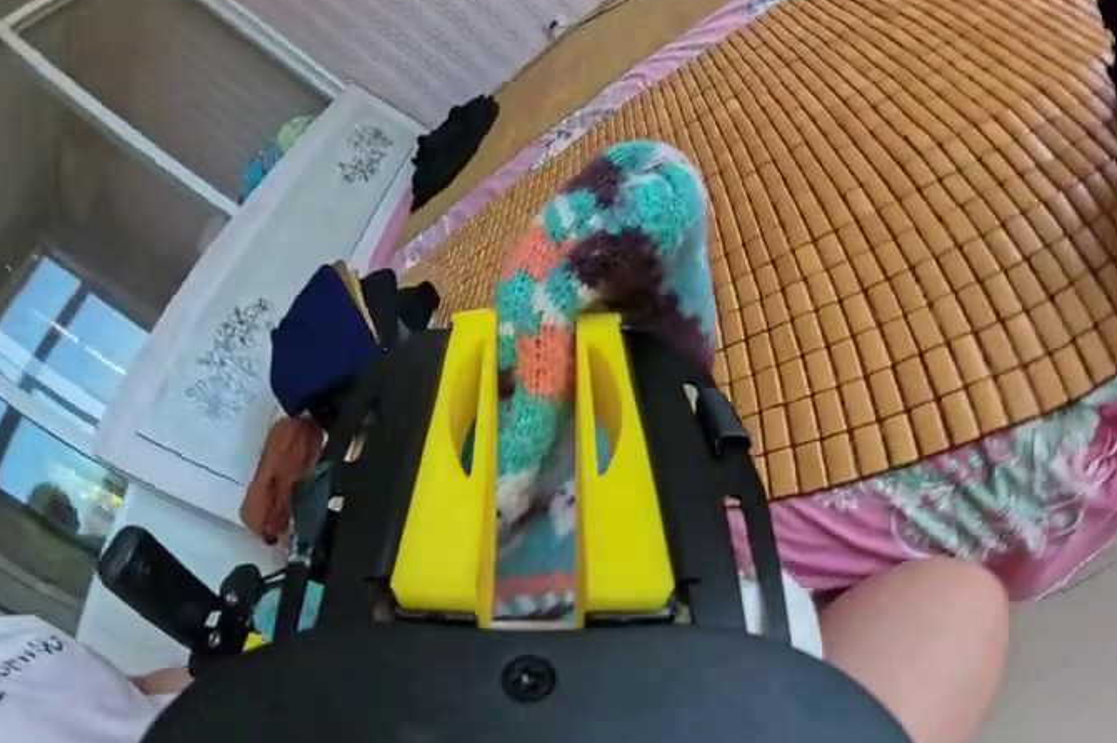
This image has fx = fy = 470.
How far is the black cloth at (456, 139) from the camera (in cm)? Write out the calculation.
Physical size ≈ 44.5 cm
Opposite edges: (412, 183), (494, 102)
Size in pixels = √((494 − 412)² + (183 − 102)²) = 115 px
Distance = focal length × physical size ÷ size in pixels = 470 × 44.5 ÷ 115 = 181.9 cm
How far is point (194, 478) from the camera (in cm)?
100.8
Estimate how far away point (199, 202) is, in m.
1.384
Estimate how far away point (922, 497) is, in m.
0.246
